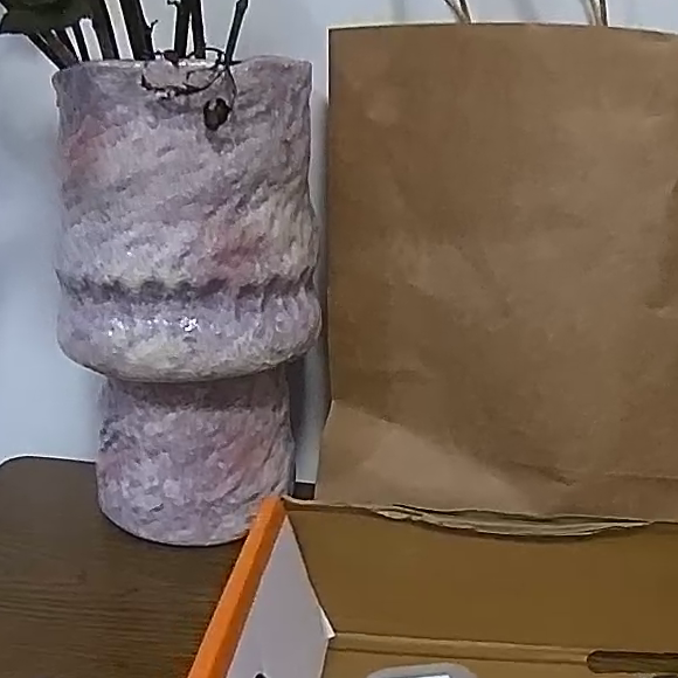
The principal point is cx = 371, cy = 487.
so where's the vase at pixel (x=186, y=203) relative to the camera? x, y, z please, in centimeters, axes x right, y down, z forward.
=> (-7.5, -11.5, 36.2)
